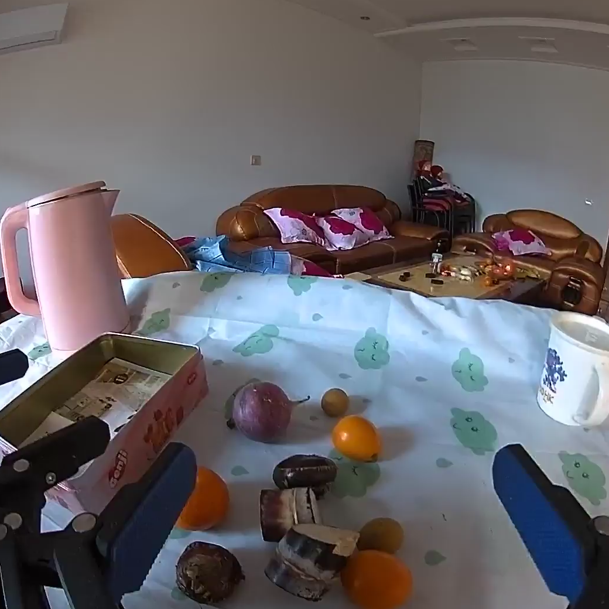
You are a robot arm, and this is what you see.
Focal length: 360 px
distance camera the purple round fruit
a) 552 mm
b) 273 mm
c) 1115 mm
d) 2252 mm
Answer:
b
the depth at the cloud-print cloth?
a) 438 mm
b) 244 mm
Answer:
a
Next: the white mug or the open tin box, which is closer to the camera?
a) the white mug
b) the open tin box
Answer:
a
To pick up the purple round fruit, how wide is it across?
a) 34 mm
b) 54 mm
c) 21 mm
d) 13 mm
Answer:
b
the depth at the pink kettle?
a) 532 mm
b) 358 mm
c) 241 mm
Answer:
b
